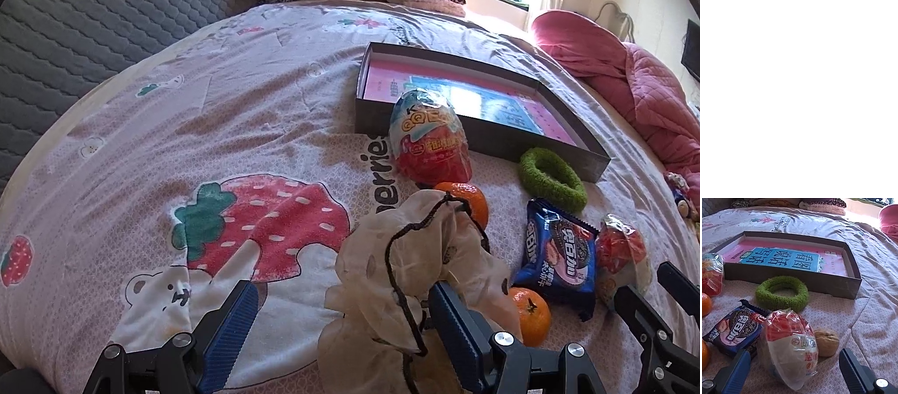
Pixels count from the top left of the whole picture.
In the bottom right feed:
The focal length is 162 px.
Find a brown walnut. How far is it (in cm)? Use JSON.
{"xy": [826, 342], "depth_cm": 15.6}
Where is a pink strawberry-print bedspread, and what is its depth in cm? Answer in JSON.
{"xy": [889, 314], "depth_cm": 22.6}
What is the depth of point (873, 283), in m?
0.303
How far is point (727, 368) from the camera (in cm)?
8.7
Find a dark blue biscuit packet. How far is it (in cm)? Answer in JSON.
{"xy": [736, 332], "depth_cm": 15.6}
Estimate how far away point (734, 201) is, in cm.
113.5
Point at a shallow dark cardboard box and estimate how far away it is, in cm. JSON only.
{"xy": [823, 282], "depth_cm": 24.9}
